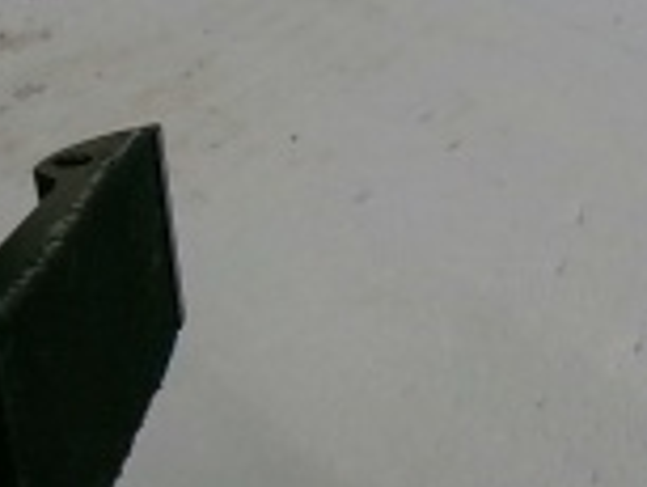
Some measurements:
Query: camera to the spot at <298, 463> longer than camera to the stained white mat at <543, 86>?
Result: nope
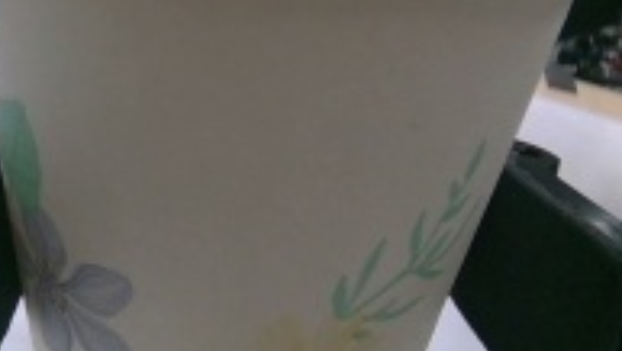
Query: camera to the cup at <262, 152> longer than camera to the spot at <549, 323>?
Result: nope
